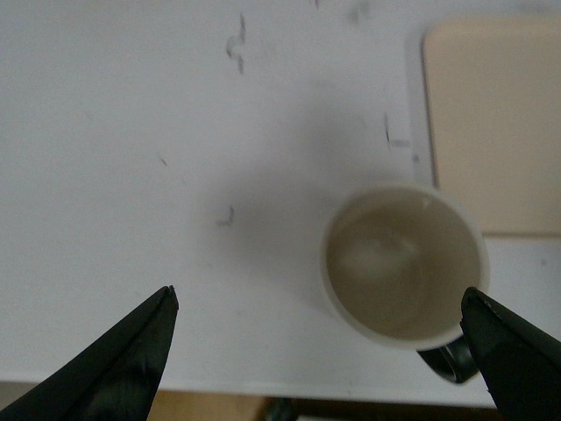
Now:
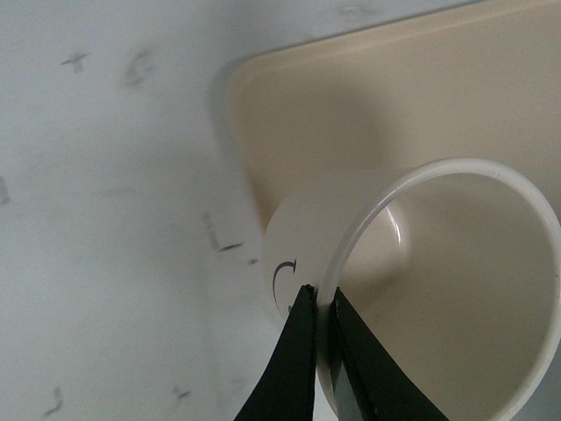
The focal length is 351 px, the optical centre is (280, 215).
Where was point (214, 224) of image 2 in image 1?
[390, 125]
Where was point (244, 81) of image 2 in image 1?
[437, 36]
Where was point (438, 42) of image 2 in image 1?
out of view
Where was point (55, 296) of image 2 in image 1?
[255, 141]
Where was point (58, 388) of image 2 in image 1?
[235, 206]
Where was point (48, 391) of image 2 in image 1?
[228, 206]
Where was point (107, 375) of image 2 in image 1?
[275, 209]
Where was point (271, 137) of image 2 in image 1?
[450, 77]
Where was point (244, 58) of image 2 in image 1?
[439, 23]
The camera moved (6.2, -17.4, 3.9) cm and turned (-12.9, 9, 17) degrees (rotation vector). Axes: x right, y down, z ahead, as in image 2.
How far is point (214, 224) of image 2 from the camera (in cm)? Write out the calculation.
In image 1: (390, 125)
Lens distortion: small
Corrected for the turn = (390, 125) rotated by (12.9, -9, -17) degrees = (295, 16)
Shift in y = 16 - 224 = -208 px
Pixels from centre = 16 - 215 = -199 px
Depth = (focal length · move down - pixels from centre · move ahead) / shift = (351 · (-17.4) - (-199) · 3.9) / (-208) = (-6107.4 - (-776.1)) / (-208) = -5331.3 / (-208) = 25.6 cm
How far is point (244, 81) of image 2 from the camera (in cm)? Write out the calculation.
In image 1: (437, 36)
Lens distortion: small
Corrected for the turn = (437, 36) rotated by (12.9, -9, -17) degrees = (319, -103)
Shift in y = -103 - 81 = -184 px
Pixels from centre = -103 - 215 = -318 px
Depth = (focal length · move down - pixels from centre · move ahead) / shift = (351 · (-17.4) - (-318) · 3.9) / (-184) = (-6107.4 - (-1240.2)) / (-184) = -4867.2 / (-184) = 26.5 cm
